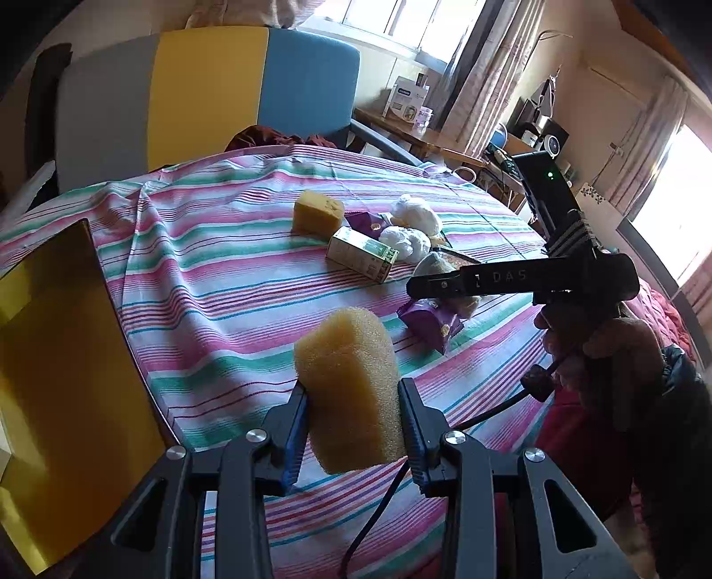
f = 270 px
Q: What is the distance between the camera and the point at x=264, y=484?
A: About 6.3 centimeters
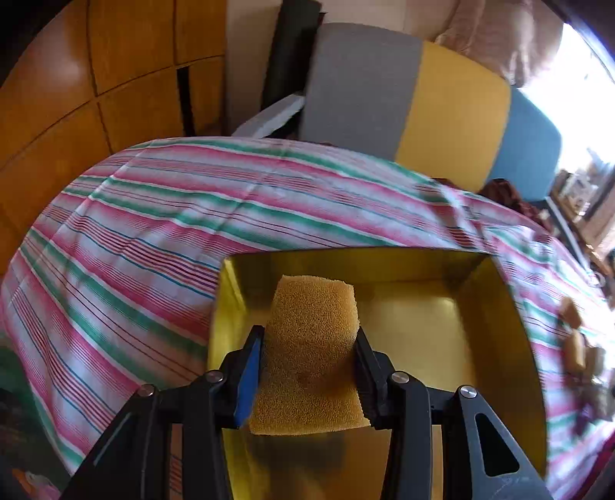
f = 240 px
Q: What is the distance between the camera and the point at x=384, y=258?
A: About 20.3 centimeters
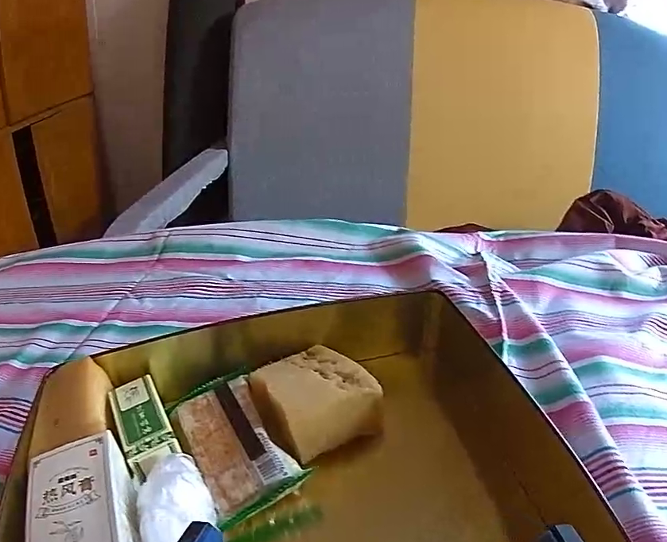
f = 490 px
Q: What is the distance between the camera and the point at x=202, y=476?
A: About 23.6 centimeters
